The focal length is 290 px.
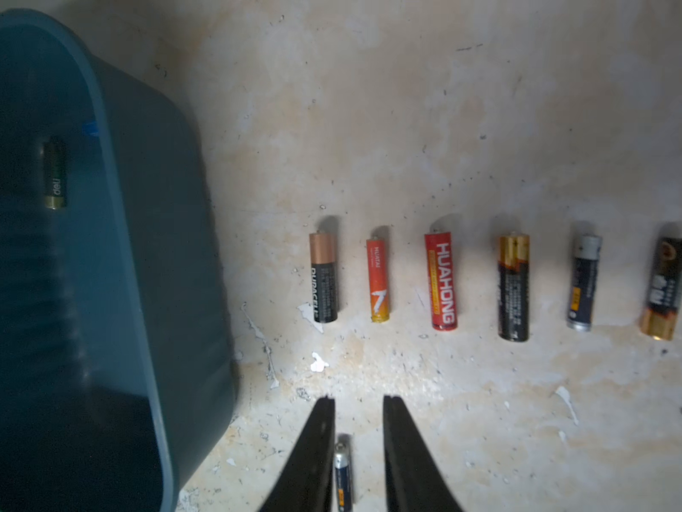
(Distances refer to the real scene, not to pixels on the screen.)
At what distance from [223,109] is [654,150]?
223mm

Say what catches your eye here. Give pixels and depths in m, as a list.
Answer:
- table (503, 133): 0.140 m

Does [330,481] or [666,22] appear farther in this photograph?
[666,22]

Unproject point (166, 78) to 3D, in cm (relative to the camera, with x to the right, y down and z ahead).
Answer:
(-11.2, -10.6, 18.5)

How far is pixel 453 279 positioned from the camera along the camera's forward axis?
0.145 m

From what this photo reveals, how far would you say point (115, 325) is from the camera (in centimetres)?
21.9

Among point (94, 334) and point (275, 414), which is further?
point (94, 334)

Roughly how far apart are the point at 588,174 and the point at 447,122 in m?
0.070

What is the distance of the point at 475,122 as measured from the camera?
0.143 m

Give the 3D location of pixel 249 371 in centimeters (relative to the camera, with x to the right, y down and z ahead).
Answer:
(-6.2, 7.3, 19.6)

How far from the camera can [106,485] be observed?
183mm

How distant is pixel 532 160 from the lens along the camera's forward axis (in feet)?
0.455

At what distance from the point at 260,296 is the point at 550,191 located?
0.558ft

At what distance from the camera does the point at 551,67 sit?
0.132 meters

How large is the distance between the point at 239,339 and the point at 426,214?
14.2 cm

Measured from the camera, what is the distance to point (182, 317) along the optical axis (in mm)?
158

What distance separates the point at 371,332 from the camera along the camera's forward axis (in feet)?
0.558

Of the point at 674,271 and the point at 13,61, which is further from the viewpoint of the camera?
the point at 13,61
